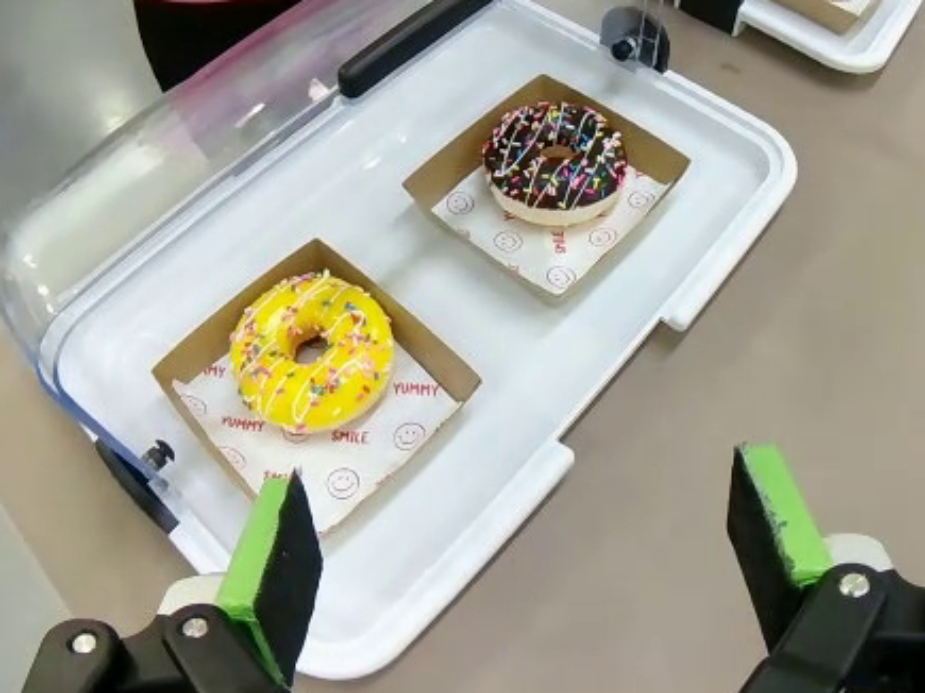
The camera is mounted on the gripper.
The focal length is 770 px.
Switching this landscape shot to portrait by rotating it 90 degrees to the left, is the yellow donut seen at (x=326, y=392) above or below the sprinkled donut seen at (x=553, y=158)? below
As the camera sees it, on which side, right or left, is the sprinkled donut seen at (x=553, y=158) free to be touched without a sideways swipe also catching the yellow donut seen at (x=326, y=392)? right
